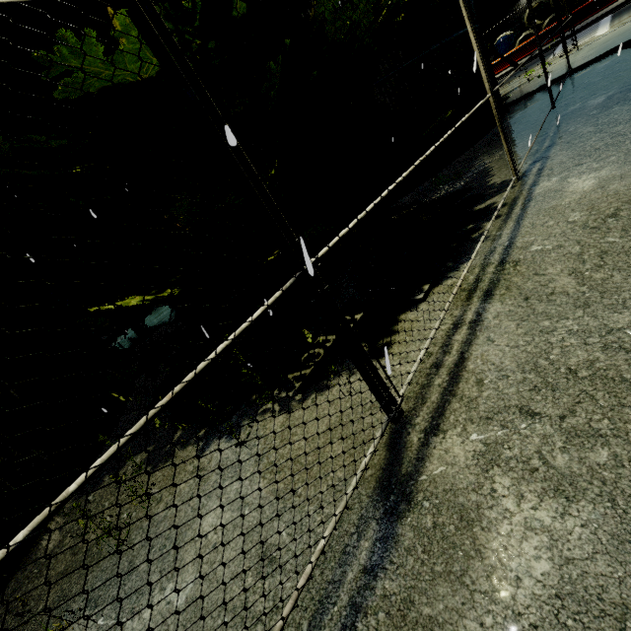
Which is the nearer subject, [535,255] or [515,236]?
[535,255]

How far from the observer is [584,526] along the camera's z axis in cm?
152

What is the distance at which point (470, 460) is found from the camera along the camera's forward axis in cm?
204

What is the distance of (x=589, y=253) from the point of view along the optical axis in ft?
10.8

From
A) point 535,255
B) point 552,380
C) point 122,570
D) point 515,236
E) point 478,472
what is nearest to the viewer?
point 478,472

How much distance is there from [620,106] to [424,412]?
24.3 feet

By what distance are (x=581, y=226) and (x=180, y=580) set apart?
517cm

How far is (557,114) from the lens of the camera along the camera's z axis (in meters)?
7.68

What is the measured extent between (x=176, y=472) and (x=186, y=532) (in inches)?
40.4

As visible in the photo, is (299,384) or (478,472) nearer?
(478,472)

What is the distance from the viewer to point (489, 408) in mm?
2275

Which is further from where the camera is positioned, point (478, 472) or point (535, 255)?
point (535, 255)

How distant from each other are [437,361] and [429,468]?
1.07 metres

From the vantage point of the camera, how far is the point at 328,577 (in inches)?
75.5

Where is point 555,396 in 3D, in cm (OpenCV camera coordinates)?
(162, 55, 212)

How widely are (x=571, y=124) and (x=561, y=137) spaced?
71cm

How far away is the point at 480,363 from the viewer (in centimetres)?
268

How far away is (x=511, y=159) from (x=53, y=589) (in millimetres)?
8351

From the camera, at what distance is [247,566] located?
227 centimetres

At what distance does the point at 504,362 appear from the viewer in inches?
102

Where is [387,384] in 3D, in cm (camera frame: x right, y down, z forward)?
(70, 66, 305)

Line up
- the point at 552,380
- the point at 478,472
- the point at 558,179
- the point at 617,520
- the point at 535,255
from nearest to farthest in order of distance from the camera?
the point at 617,520 < the point at 478,472 < the point at 552,380 < the point at 535,255 < the point at 558,179

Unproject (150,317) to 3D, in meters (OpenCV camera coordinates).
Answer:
(-10.38, 0.15, 19.83)
